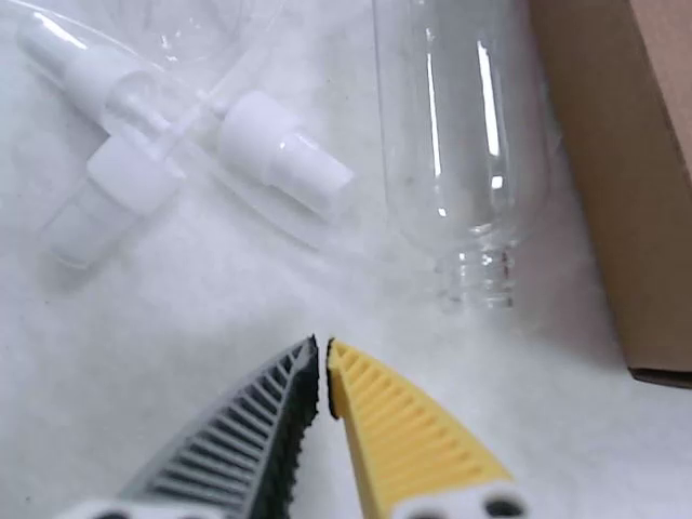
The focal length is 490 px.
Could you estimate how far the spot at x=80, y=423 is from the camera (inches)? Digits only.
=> 7.2
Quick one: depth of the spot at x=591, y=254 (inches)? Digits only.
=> 7.4
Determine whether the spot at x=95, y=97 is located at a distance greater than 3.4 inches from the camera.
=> Yes.
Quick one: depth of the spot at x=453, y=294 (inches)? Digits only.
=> 7.3
